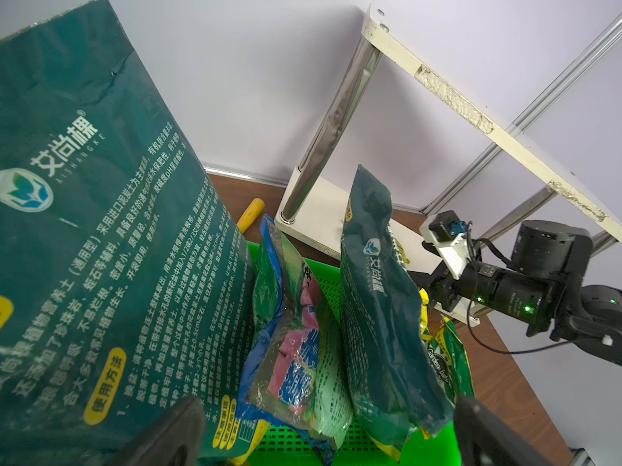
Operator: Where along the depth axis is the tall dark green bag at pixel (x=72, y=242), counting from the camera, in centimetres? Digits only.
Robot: 12.2
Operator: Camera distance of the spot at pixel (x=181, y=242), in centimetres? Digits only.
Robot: 18.6
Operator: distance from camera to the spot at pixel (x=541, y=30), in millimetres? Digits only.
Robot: 530
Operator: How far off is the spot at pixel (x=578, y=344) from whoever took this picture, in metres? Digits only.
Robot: 0.275
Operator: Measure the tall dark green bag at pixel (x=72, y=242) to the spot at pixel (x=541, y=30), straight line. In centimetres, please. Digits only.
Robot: 80.5
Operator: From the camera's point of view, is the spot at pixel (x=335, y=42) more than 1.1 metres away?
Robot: Nope
